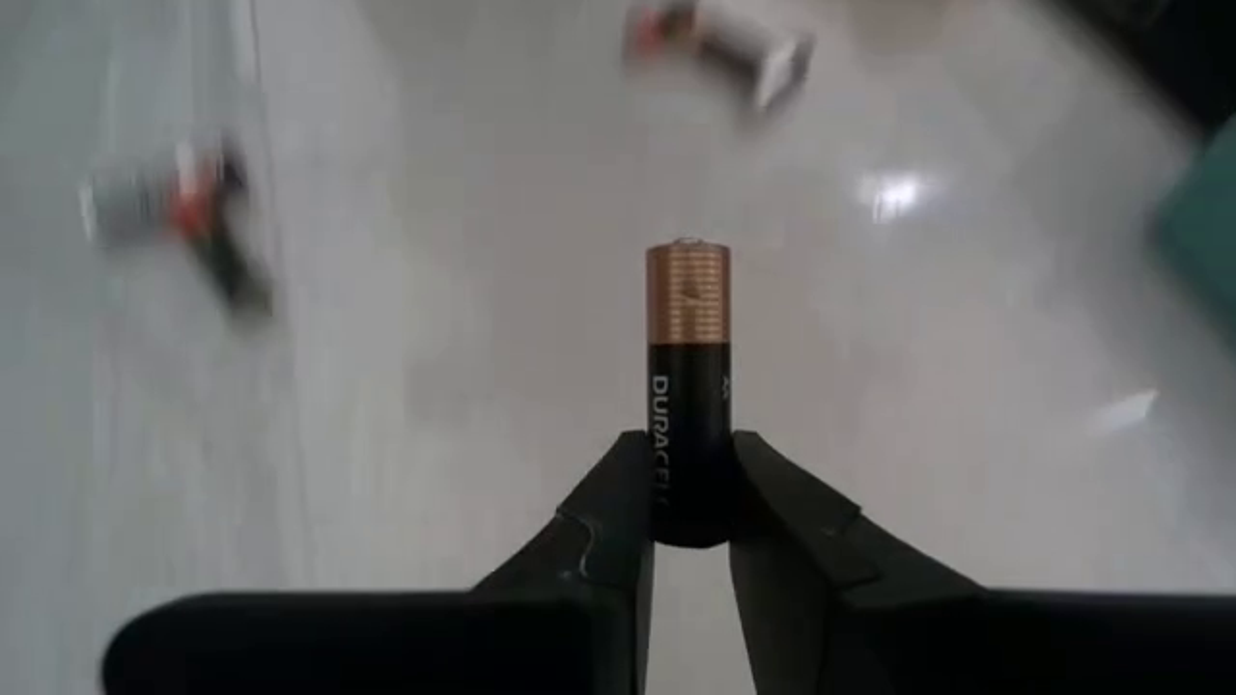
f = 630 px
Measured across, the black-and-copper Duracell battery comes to 12 mm.
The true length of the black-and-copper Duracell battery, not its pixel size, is 45 mm.
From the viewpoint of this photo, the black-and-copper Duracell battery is 92 mm away.
